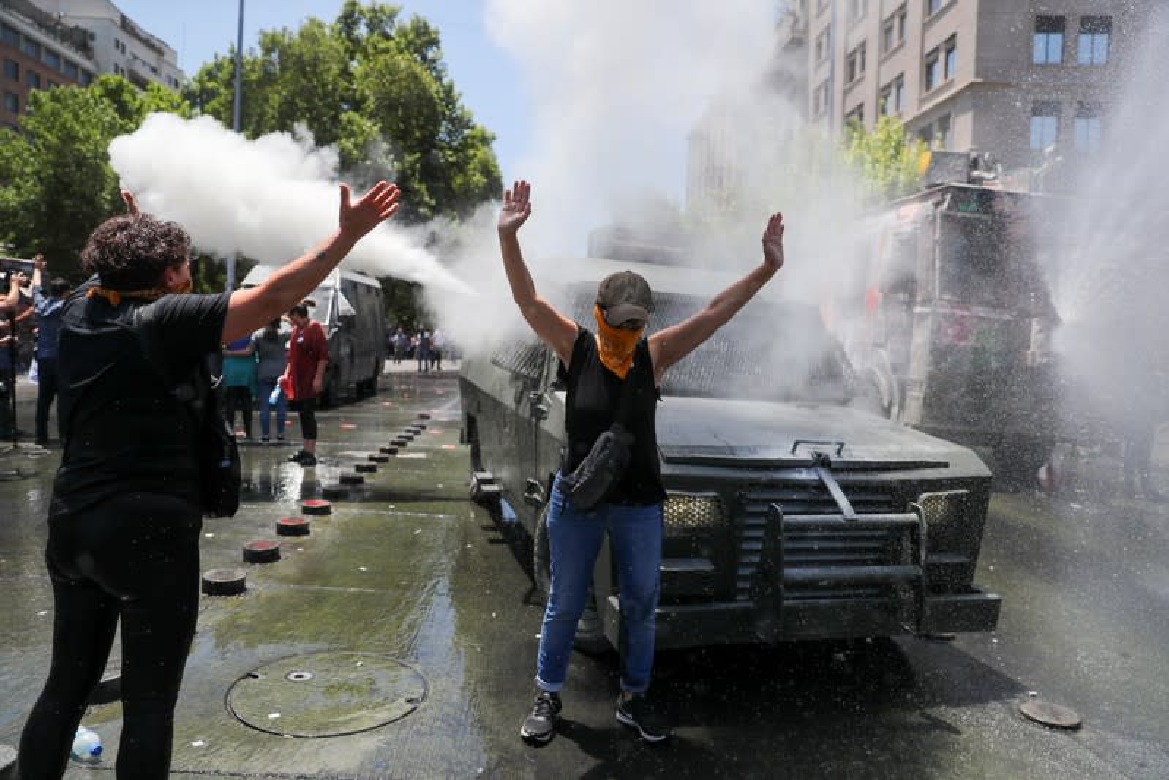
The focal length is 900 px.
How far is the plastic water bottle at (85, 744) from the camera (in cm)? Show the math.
Edges: (87, 727), (87, 763)
True size ~ 12.6 cm
Size in pixels = 763 - 727 = 36 px
Distance from the camera = focal length * true size / size in pixels = 900 * 12.6 / 36 = 315.0 cm
